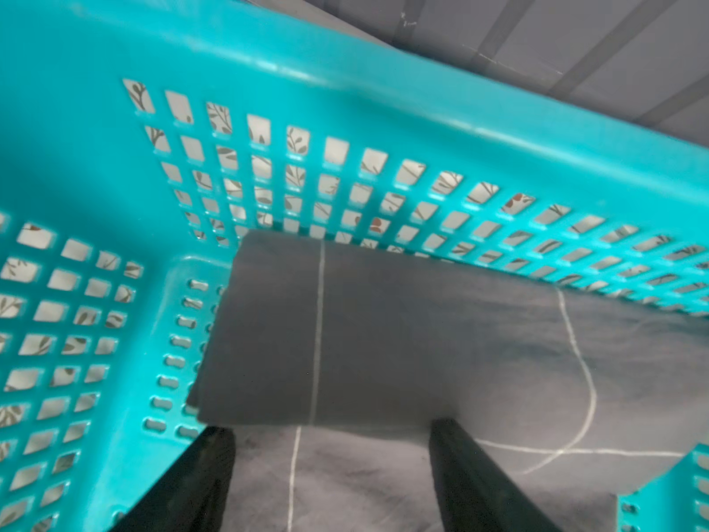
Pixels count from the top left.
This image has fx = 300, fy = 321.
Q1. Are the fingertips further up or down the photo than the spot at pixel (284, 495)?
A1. The fingertips are further up in the photo.

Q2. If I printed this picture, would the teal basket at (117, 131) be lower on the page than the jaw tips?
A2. No.

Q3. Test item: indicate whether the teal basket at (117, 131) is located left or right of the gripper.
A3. Looks like left.

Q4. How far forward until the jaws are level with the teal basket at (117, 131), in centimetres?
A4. Roughly 2.9 cm.

